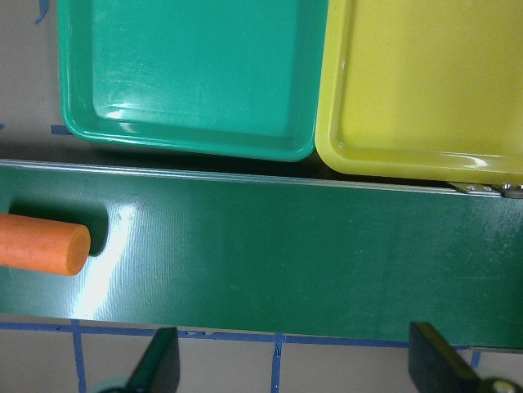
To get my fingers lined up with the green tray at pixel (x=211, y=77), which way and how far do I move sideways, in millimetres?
left 64 millimetres
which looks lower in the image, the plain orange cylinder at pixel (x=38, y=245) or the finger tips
the finger tips
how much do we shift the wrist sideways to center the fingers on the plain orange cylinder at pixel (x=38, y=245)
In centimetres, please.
left 19.8 centimetres
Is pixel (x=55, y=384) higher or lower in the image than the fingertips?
lower
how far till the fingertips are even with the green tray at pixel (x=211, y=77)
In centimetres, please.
23.3 centimetres
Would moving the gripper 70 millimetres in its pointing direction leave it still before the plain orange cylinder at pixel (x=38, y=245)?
yes
